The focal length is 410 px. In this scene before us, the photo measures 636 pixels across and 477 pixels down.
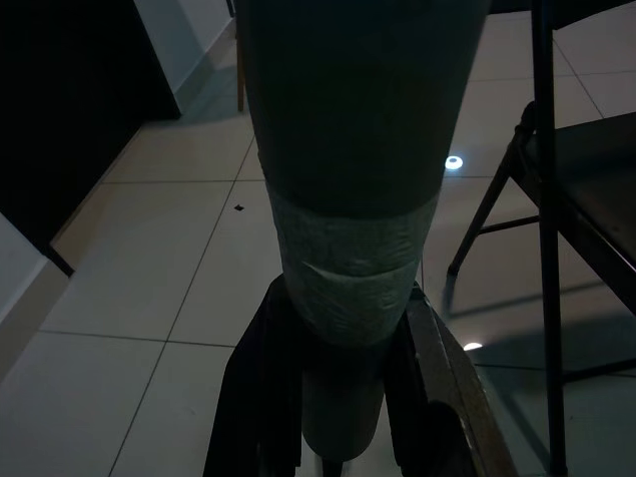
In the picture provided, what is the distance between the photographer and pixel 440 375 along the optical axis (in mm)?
67

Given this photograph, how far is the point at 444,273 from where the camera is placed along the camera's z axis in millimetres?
912

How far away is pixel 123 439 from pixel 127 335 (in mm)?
219

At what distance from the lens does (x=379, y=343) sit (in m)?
0.071

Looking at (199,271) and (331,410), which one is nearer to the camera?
(331,410)

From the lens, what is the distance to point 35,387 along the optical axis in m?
0.845

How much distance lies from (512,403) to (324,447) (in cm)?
75.0

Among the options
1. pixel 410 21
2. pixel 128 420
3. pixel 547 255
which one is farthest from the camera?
pixel 128 420

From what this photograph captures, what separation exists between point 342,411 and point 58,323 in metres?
1.053

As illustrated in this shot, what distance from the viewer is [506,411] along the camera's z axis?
0.714m

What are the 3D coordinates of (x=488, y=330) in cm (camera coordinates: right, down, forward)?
(34.2, 18.4, 81.5)

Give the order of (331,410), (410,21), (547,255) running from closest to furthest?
(410,21) < (331,410) < (547,255)

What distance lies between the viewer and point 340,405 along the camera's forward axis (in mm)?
85

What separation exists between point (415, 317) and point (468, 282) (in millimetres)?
876

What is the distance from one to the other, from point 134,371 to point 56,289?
0.330m

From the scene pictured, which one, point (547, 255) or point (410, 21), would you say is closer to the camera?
point (410, 21)

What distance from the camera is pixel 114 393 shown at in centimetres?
81.9

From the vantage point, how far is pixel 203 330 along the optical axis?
0.885 m

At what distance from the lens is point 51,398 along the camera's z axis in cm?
82.6

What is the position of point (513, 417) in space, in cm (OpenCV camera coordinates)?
(34.2, 31.3, 70.7)

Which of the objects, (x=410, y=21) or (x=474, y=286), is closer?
(x=410, y=21)

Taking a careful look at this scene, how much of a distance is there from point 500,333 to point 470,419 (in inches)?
32.87

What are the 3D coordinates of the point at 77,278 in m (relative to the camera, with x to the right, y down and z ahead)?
(-0.602, 0.099, 1.019)
